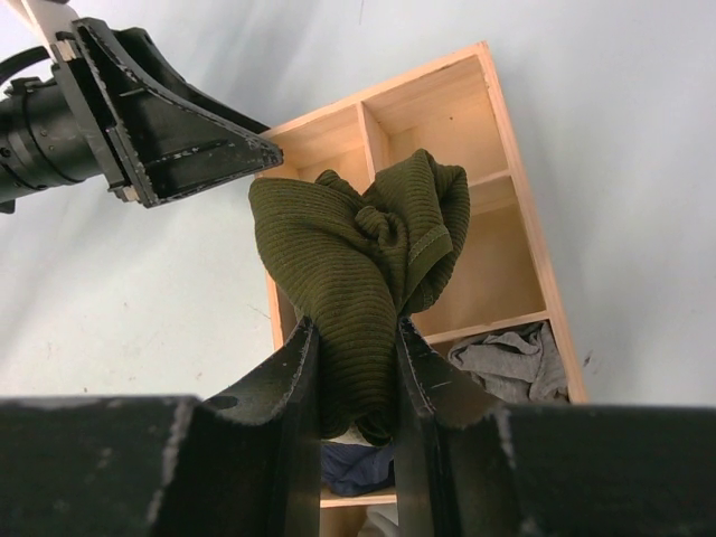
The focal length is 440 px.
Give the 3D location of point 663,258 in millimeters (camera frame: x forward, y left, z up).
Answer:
(257, -177, 3)

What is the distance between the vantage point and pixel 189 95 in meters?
0.290

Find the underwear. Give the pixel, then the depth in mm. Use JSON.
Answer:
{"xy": [358, 252], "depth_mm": 134}

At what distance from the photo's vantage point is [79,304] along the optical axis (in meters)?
0.424

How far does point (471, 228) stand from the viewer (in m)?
0.273

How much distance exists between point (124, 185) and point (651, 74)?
337 mm

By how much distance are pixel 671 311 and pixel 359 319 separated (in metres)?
0.222

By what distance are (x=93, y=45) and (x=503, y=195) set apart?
0.241 m

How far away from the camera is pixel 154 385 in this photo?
0.372 metres

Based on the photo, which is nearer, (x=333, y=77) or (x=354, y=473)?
(x=354, y=473)

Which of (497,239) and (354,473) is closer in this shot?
(354,473)

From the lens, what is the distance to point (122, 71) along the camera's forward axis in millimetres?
243

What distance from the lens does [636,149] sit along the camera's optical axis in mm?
274

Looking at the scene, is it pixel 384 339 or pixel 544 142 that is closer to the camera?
pixel 384 339

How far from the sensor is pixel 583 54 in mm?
297

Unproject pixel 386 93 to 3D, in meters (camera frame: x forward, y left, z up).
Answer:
(0.271, -0.015, 0.105)

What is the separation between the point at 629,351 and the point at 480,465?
0.250 m

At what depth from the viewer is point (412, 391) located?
0.280ft
